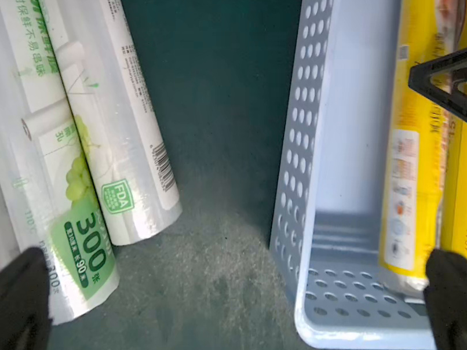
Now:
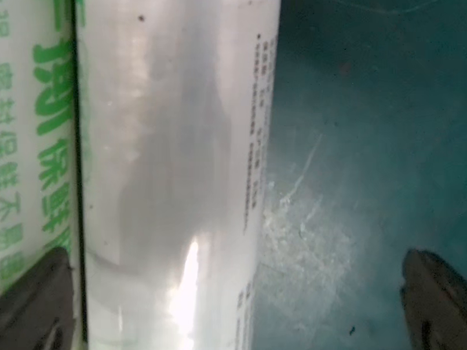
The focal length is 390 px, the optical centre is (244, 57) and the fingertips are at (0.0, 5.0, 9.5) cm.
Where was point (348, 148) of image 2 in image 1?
[171, 11]
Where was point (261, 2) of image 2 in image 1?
out of view
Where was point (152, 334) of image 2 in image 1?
[89, 65]
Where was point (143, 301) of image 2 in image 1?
[81, 52]
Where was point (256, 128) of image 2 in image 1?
out of view
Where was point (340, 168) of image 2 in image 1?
[172, 22]
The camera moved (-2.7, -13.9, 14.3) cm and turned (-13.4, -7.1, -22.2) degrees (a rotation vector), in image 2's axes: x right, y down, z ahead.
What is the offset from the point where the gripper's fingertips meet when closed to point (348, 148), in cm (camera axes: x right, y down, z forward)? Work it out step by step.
Same point in image 1: (171, 11)
Lens distortion: small
Without the rotation = (171, 11) rotated by (13.4, 7.1, 22.2) degrees = (258, -99)
Shift in y = -99 − 148 = -247 px
Pixels from centre = -99 − 57 = -156 px
Depth = (focal length × move down − pixels from centre × move ahead) / shift = (390 × (-13.9) − (-156) × 14.3) / (-247) = (-5421 − (-2230.8)) / (-247) = -3190.2 / (-247) = 12.9 cm
Right of the camera ≈ 3.4 cm
Down from the camera ≈ 2.8 cm
From the fingertips = (right, down, depth) − fingertips = (3.4, 2.8, 12.9) − (0.0, 5.0, 9.5) = (3.4, -2.2, 3.4) cm
Between the fingers? no
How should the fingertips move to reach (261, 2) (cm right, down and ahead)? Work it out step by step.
Same point in image 1: out of view, so can't triangulate
Depth by eye ≈ 8.0 cm
Right of the camera = (x − centre x) × depth / focal length = (261 − 244) × 8.0 / 390 = 0.3 cm
Down from the camera = (y − centre y) × depth / focal length = (2 − 57) × 8.0 / 390 = -1.1 cm
From the fingertips = (right, down, depth) − fingertips = (0.3, -1.1, 8.0) − (0.0, 5.0, 9.5) = (0.3, -6.1, -1.5) cm
Between the fingers? no
